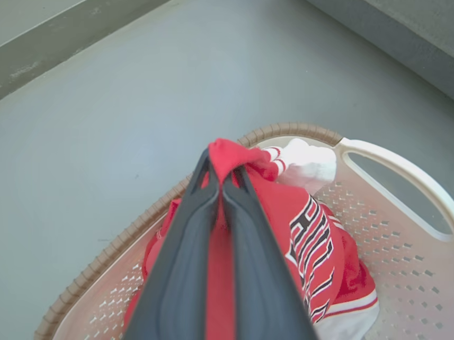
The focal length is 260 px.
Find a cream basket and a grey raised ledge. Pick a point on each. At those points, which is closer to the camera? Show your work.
Cream basket: pixel (420, 176), depth ~ 17.0 cm
Grey raised ledge: pixel (5, 60), depth ~ 36.8 cm
Depths: 17.0 < 36.8
Closer: cream basket
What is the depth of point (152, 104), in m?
0.390
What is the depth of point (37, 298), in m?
0.280
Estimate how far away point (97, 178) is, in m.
0.341
